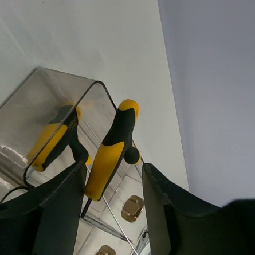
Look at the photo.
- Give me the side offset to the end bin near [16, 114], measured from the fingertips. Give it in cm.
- Something like 7.3 centimetres left.
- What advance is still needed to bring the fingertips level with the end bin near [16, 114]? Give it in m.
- Around 0.038 metres forward.
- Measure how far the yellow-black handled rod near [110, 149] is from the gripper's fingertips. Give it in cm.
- The gap is 1.4 centimetres.
